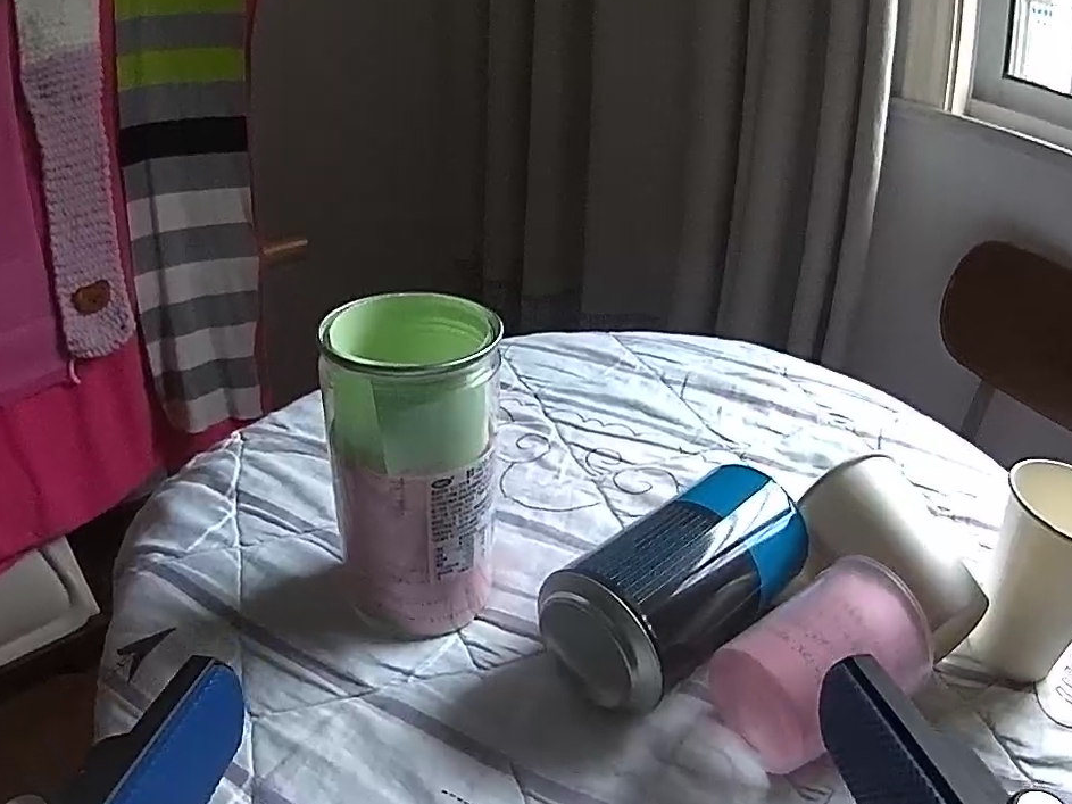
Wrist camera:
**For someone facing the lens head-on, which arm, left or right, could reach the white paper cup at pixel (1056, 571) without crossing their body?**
left

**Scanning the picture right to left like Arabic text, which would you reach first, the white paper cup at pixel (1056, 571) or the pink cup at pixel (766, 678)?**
the white paper cup

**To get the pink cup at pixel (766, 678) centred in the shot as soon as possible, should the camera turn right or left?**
right

